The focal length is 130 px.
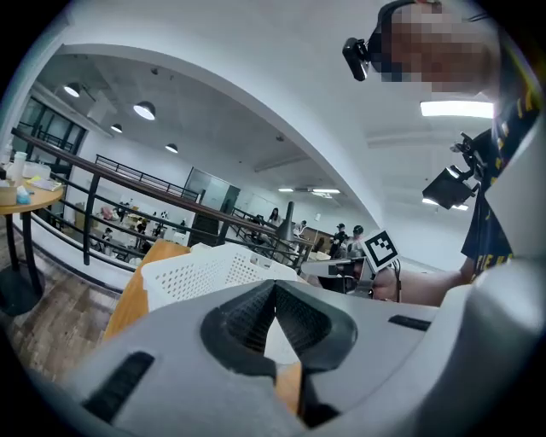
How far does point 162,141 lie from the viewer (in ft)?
12.606

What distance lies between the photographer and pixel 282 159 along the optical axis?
4.516 meters

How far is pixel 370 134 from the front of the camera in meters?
2.058

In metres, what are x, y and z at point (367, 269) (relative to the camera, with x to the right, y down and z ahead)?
(0.164, 0.091, 0.184)

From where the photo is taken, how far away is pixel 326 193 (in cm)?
484.1

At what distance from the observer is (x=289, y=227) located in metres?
0.832

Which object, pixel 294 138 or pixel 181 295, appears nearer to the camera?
pixel 181 295

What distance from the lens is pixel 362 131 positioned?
2.108m

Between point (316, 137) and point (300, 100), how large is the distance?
1.805 ft

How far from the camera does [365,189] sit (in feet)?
8.221

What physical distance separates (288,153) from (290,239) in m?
3.954

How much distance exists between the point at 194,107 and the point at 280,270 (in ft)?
15.003

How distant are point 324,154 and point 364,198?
1.676 metres

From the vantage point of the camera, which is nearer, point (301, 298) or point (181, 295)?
point (301, 298)

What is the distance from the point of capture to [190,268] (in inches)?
10.11

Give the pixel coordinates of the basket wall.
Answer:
(196, 270)

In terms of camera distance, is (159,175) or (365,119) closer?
(365,119)

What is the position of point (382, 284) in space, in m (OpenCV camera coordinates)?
(0.200, 0.123, 0.175)
